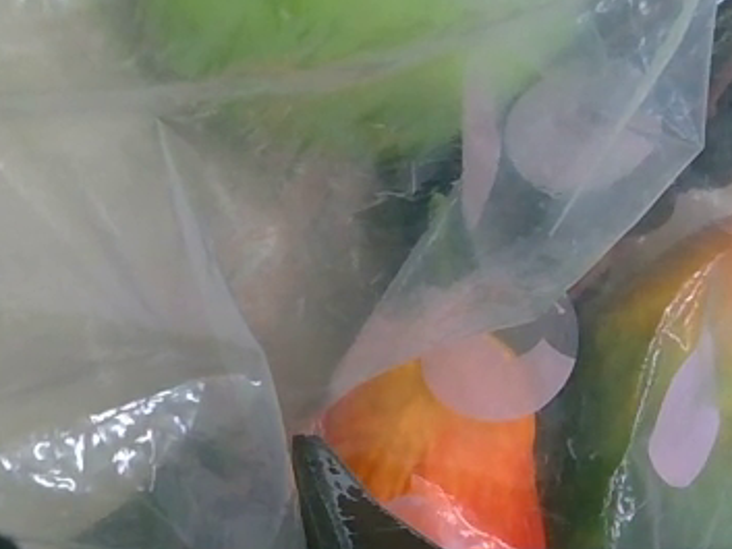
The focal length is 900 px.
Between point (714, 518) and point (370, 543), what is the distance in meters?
0.084

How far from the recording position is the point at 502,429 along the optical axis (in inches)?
5.80

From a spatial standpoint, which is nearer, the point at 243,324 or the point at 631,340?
the point at 631,340

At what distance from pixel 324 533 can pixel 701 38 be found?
10.9cm

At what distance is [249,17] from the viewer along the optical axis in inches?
7.15

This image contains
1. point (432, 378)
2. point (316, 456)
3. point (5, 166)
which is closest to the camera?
point (316, 456)

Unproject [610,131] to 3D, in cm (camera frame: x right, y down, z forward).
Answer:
(3.9, -2.3, 14.9)

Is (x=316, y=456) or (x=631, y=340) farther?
(x=631, y=340)

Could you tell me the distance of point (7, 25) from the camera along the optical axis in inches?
6.79

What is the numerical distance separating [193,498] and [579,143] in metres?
0.084

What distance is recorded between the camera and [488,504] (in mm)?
147

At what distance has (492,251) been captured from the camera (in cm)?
14.7

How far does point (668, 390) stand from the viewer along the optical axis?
0.507ft

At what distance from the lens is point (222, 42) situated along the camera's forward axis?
0.599 feet

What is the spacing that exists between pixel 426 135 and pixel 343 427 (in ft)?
0.213

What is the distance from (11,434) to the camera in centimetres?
17.6

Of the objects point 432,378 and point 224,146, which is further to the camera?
point 224,146

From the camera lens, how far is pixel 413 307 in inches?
5.80

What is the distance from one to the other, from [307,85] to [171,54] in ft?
0.096

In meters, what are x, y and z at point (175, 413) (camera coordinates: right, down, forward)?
(-0.040, 0.029, 0.186)

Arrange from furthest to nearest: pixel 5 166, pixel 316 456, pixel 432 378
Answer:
pixel 5 166
pixel 432 378
pixel 316 456

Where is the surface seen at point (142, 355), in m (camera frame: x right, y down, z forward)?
(-0.047, 0.017, 0.186)
